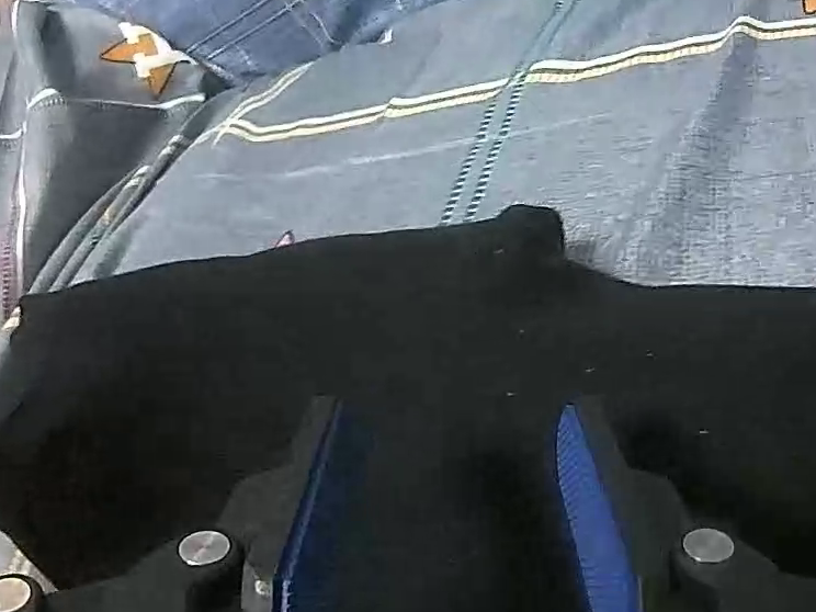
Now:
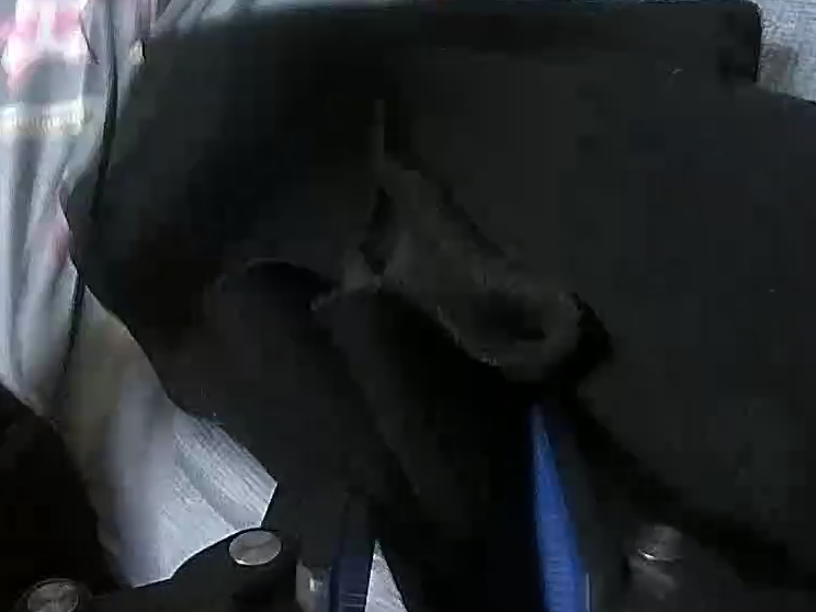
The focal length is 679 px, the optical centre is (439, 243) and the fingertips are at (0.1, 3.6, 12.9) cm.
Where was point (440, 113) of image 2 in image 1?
[309, 333]
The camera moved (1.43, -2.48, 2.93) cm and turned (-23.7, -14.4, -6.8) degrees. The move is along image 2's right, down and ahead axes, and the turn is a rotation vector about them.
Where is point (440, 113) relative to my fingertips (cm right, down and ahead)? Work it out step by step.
Match in image 1: (309, 333)
Lens distortion: small
Corrected for the turn = (309, 333) rotated by (23.7, 14.4, 6.8) degrees = (489, 40)
Parallax in y = 40 - 113 = -73 px
Pixels from centre = 40 - 243 = -203 px
Depth = (focal length * move down - pixels from centre * move ahead) / parallax = (679 * (-2.48) - (-203) * 2.93) / (-73) = (-1683.92 - (-594.79)) / (-73) = -1089.13 / (-73) = 14.9 cm
Right of the camera = (x - centre x) * depth / focal length = (440 - 439) * 14.9 / 679 = 0.0 cm
Down from the camera = (y - centre y) * depth / focal length = (113 - 243) * 14.9 / 679 = -2.9 cm
From the fingertips = (right, down, depth) - fingertips = (0.0, -2.9, 14.9) - (0.1, 3.6, 12.9) = (-0.1, -6.5, 2.0) cm
Between the fingers? no
